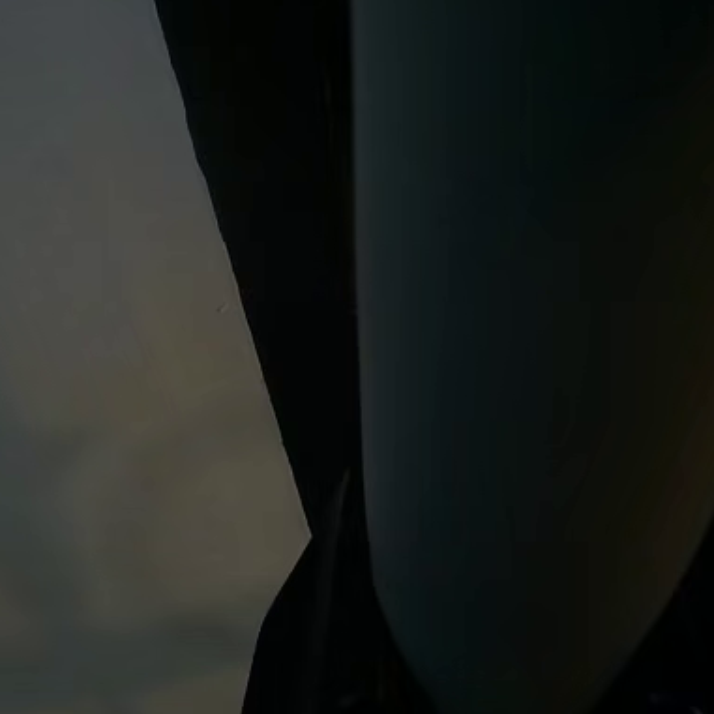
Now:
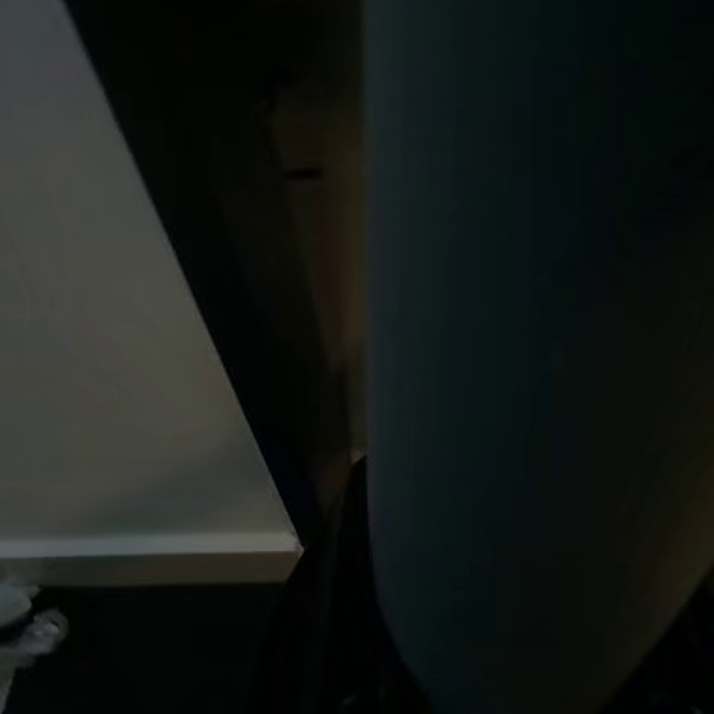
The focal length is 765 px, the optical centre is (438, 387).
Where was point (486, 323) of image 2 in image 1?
moved
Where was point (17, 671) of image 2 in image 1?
out of view
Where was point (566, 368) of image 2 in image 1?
moved
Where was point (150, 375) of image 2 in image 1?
hidden
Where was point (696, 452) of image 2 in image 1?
on the gripper
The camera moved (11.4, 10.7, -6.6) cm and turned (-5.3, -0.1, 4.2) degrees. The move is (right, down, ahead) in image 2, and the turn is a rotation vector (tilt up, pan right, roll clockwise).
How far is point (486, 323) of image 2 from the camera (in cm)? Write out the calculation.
In image 1: it moved, so can't triangulate
Estimated depth: about 5.7 cm
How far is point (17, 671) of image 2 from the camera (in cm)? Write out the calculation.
In image 1: out of view, so can't triangulate
Estimated depth: about 73.4 cm
